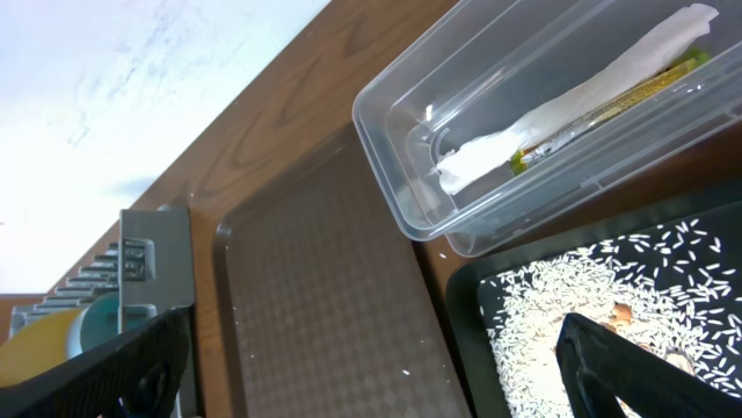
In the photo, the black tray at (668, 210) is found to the right of the gripper.
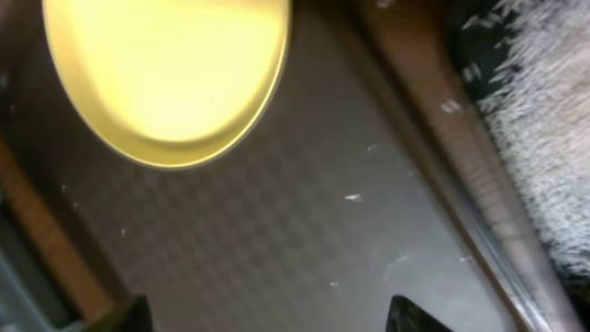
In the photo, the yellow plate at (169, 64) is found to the left of the gripper.
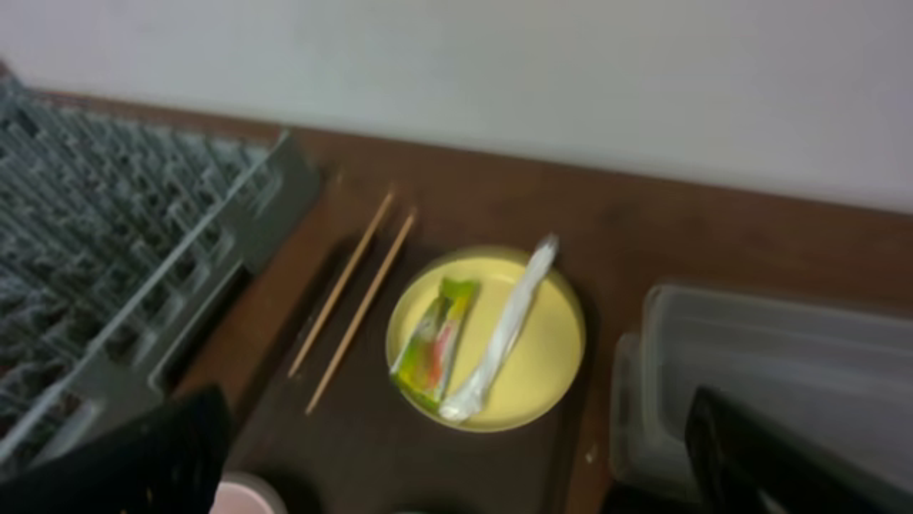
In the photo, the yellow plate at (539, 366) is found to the right of the gripper.
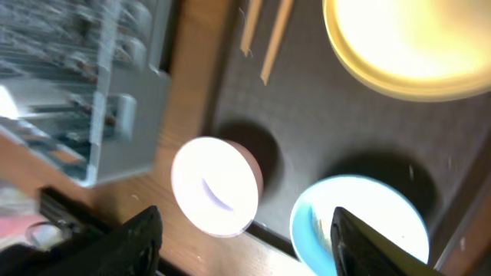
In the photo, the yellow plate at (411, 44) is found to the right of the gripper.
